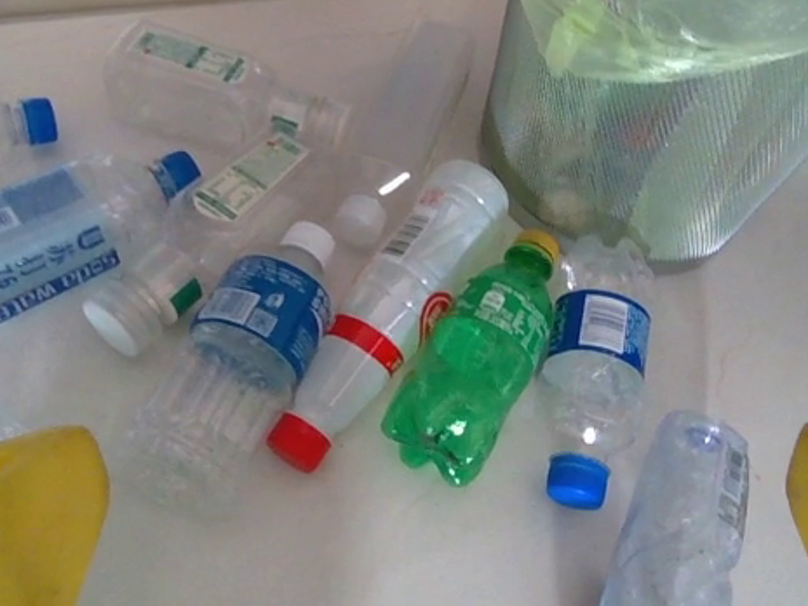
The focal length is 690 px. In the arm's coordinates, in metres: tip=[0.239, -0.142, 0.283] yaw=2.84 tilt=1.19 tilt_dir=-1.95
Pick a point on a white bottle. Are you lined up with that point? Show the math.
White bottle: at (390, 314)
Where the gripper would land, going straight down: below the picture
Error right in the picture ~ 0.013 m
Error up in the picture ~ 0.168 m
Picture right, in the arm's axes = (cos(yaw), sin(yaw)) = (cos(2.84), sin(2.84)) = (-0.955, 0.297)
Picture up, in the arm's axes = (-sin(yaw), cos(yaw)) = (-0.297, -0.955)
Move = error right * picture right + error up * picture up = 0.013 * (-0.955, 0.297) + 0.168 * (-0.297, -0.955) = (-0.062, -0.157) m
New position = tip + move = (0.239, -0.142) + (-0.062, -0.157) = (0.177, -0.299) m
Length of the move = sqrt((-0.062)**2 + (-0.157)**2) = 0.169 m
Lined up (within 0.02 m)? 0.169 >= 0.02, so no
